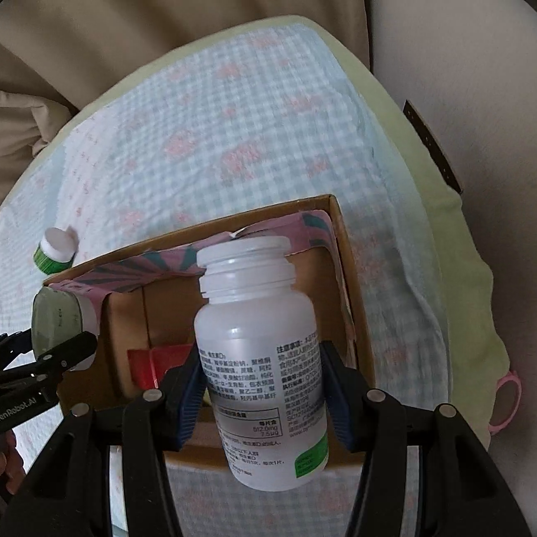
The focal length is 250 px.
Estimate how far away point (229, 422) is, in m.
0.090
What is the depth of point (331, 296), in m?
0.218
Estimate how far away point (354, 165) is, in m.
0.227
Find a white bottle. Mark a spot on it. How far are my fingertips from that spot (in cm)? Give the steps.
Where the fingertips would meet: at (264, 350), depth ~ 12.9 cm
White bottle: at (262, 372), depth ~ 8.4 cm
Ahead = object depth - fingertip depth = 8.4 - 12.9 = -4.5 cm
Right of the fingertips ~ -0.1 cm
Down from the fingertips ~ -0.5 cm
Straight-line distance = sqrt(ahead**2 + right**2 + down**2) = sqrt((-4.5)**2 + (-0.1)**2 + (-0.5)**2) = 4.5 cm
